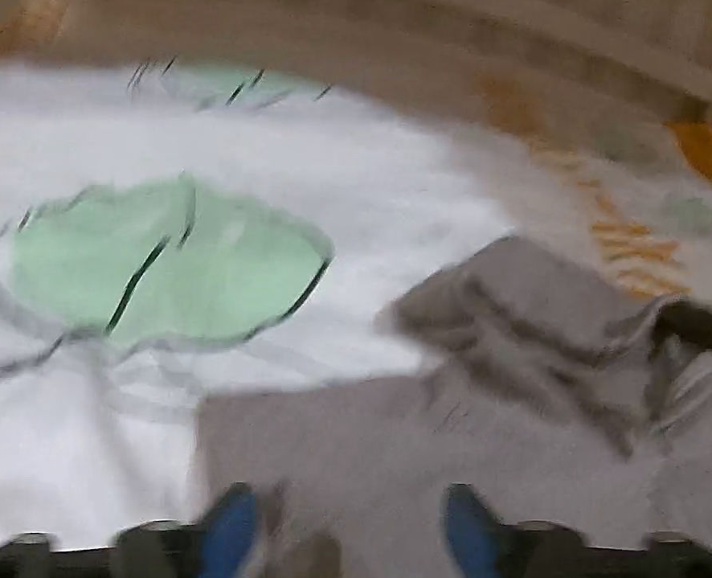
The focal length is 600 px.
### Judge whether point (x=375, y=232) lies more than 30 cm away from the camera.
Yep.

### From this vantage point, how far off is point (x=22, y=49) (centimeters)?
The camera is 78.1 cm from point (x=22, y=49).

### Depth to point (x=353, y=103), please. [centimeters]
The camera is 73.2 cm from point (x=353, y=103).

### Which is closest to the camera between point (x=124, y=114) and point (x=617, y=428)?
Point (x=617, y=428), I think.

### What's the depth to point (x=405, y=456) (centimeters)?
I'd estimate 24.0 cm.

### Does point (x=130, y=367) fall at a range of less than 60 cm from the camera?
Yep.

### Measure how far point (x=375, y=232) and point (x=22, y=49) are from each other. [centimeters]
roughly 71.0 cm

